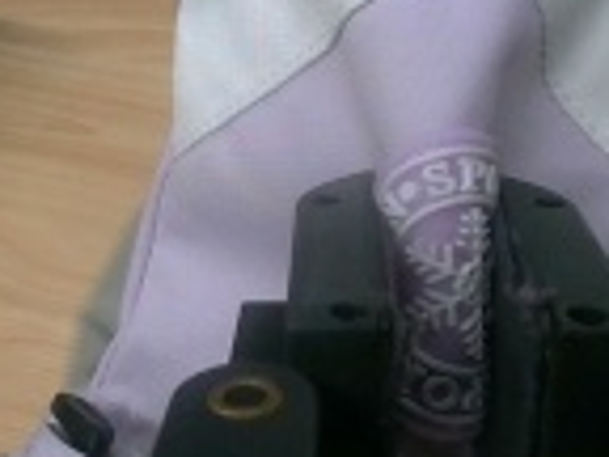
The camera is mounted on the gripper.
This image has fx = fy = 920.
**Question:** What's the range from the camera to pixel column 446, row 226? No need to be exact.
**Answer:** ~9 cm

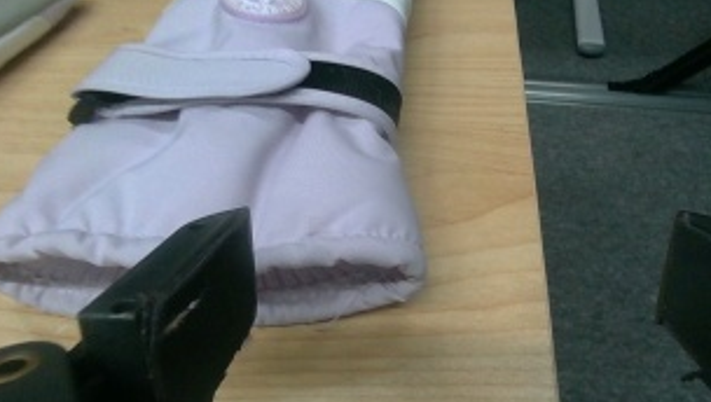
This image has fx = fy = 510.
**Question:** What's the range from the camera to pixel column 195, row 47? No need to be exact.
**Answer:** ~18 cm

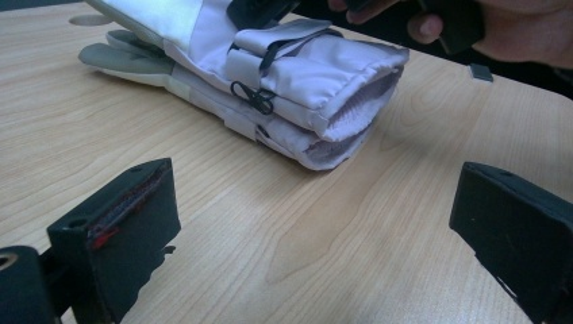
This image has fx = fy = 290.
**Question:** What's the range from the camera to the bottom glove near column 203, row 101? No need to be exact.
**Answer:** ~22 cm

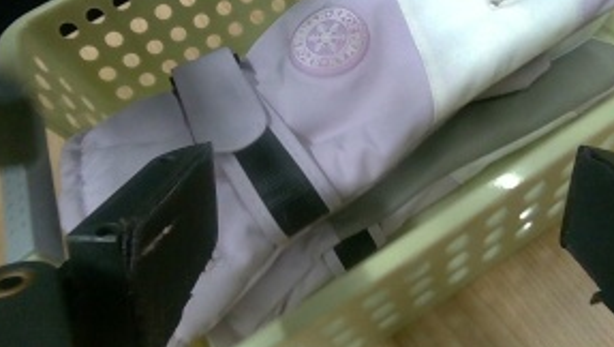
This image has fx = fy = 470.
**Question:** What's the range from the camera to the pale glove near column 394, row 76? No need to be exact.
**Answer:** ~16 cm

